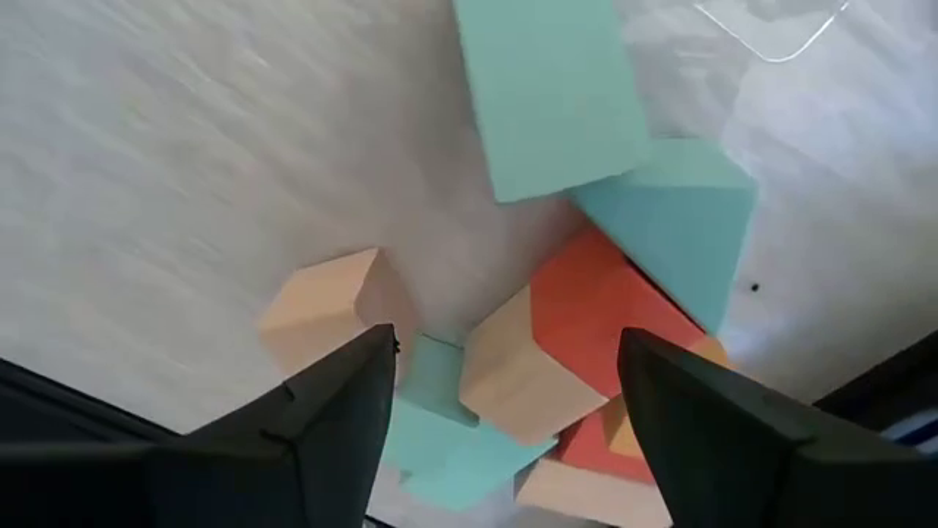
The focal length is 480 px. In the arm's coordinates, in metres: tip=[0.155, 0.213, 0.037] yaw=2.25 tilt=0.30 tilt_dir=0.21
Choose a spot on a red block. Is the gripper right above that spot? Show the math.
Red block: pixel (601, 307)
Going straight down, the gripper lands at: (521, 246)
Error right in the picture: about 0.020 m
Error up in the picture: about 0.006 m (measured parallel to the ground, though from here the point appears below the landing spot)
Picture right, in the arm's axes = (cos(yaw), sin(yaw)) = (cos(2.25), sin(2.25)) = (-0.628, 0.778)
Picture up, in the arm's axes = (-sin(yaw), cos(yaw)) = (-0.778, -0.628)
Move = error right * picture right + error up * picture up = 0.020 * (-0.628, 0.778) + 0.006 * (-0.778, -0.628) = (-0.017, 0.012) m
New position = tip + move = (0.155, 0.213) + (-0.017, 0.012) = (0.138, 0.225) m
Distance to move = sqrt((-0.017)^2 + 0.012^2) = 0.021 m
Lined up (within 0.02 m)? 0.021 >= 0.02, so no
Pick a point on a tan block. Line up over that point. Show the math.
Tan block: pixel (516, 377)
Going straight down, the gripper lands at: (521, 246)
Error right in the picture: about 0.002 m
Error up in the picture: about -0.020 m
Picture right, in the arm's axes = (cos(yaw), sin(yaw)) = (cos(2.25), sin(2.25)) = (-0.628, 0.778)
Picture up, in the arm's axes = (-sin(yaw), cos(yaw)) = (-0.778, -0.628)
Move = error right * picture right + error up * picture up = 0.002 * (-0.628, 0.778) + (-0.020) * (-0.778, -0.628) = (0.014, 0.014) m
New position = tip + move = (0.155, 0.213) + (0.014, 0.014) = (0.169, 0.227) m
Distance to move = sqrt(0.014^2 + 0.014^2) = 0.01980 m
Lined up to begin with (within 0.02 m)? 0.01980 < 0.02, so yes
